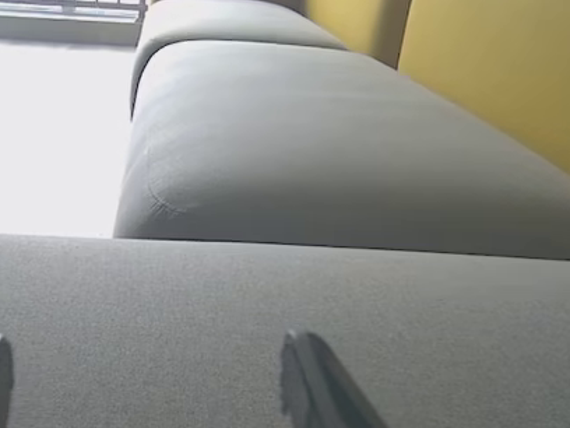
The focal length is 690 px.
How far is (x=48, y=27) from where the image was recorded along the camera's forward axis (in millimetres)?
3264

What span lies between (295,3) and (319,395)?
2.631 meters

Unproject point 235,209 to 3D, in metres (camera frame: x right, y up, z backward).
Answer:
(-0.052, 0.005, -0.717)

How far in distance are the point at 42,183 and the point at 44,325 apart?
1.291m

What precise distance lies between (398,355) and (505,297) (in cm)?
11.9

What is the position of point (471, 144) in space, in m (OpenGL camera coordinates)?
(0.229, 0.086, -0.933)

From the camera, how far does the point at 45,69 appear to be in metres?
2.694

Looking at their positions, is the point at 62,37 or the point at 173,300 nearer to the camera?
the point at 173,300

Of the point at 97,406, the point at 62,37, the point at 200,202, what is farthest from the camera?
the point at 62,37

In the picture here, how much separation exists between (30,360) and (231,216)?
38.0 cm

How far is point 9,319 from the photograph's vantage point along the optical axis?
1.266 feet

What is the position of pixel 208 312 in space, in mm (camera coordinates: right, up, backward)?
(-46, -60, -414)

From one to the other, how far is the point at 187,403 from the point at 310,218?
0.416 m

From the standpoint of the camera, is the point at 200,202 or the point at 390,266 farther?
the point at 200,202

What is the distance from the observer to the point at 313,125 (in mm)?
920

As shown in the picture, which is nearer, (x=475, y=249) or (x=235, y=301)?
(x=235, y=301)

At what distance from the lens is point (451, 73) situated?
1402 mm

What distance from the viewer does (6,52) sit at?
9.463 ft

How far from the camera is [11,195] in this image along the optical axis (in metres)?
1.502

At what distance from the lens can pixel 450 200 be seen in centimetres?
78.1

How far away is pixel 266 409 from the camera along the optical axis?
0.336 metres

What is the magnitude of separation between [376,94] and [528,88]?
224mm

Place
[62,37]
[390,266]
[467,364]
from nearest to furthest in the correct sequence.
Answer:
[467,364]
[390,266]
[62,37]
